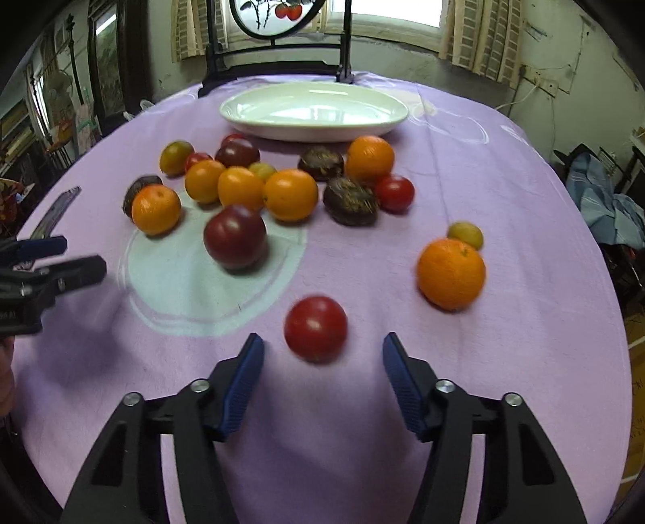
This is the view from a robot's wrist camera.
The depth at the red tomato seen at [315, 329] is 105 mm.
The depth of the small yellow fruit seen at [466, 235] is 150 mm.
The z-distance from the camera to the spot at pixel [468, 293] is 120 mm.
In this photo, of the spot at pixel [163, 325] and the spot at pixel [258, 134], the one closer to the camera is the spot at pixel [163, 325].
